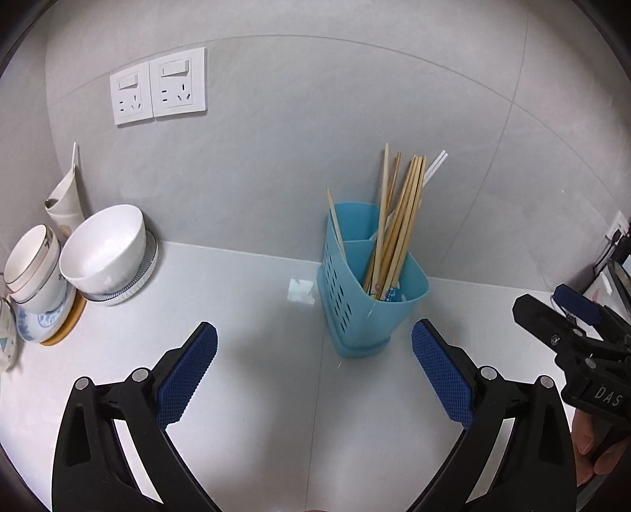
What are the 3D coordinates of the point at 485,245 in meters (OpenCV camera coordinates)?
(0.311, -0.024, 0.364)

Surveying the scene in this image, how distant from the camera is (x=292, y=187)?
31.3 cm

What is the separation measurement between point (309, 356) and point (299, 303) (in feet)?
0.27

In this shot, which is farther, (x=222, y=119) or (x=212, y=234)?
(x=212, y=234)

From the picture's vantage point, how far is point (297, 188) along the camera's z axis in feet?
1.03

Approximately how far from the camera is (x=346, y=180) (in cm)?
30.1

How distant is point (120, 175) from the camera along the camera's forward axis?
285 millimetres

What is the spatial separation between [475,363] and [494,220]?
0.24 meters

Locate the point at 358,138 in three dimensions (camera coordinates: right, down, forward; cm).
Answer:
(4.9, -14.4, 25.9)

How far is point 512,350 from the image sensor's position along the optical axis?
1.042 feet

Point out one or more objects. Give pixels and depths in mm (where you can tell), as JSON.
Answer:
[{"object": "counter", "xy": [237, 315], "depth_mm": 319}, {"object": "blue holder", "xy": [369, 292]}]

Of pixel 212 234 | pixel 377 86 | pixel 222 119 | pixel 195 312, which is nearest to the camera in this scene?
pixel 377 86

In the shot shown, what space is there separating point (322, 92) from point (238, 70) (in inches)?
4.07

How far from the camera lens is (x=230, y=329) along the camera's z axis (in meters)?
0.30

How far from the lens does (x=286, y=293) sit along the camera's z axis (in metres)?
0.36

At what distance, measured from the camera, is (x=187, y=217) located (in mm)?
352

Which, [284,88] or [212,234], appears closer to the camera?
[284,88]

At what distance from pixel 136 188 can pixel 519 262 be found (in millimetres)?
767
